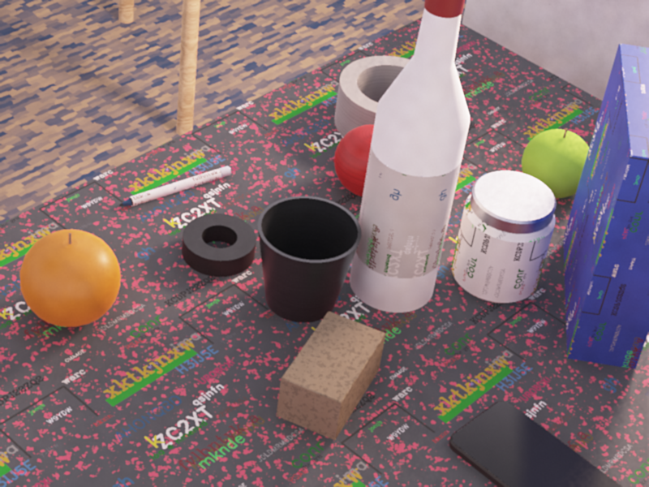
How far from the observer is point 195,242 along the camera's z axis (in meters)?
1.228

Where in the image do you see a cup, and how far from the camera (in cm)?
[306,239], 121.6 cm

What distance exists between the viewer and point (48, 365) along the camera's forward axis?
3.675 feet

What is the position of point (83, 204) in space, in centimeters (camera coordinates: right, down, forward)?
(-22.2, -3.6, 128.1)

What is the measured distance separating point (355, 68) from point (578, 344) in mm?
403

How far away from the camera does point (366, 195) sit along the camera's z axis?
1.167m

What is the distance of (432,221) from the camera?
45.51 inches

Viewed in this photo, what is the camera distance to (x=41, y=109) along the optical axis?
243.1cm

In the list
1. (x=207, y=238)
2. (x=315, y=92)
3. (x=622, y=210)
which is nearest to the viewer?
(x=622, y=210)

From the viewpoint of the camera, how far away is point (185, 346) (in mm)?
1154

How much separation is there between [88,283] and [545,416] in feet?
1.271

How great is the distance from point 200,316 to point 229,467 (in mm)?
168

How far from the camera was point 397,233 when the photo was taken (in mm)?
1158

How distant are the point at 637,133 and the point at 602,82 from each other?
540mm

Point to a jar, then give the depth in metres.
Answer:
(504, 237), 1.187 metres

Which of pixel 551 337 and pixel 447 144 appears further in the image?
pixel 551 337

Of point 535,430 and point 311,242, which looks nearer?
point 535,430

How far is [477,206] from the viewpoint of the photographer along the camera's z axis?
46.96 inches

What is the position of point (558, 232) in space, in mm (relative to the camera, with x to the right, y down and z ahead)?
(224, -10, 1328)
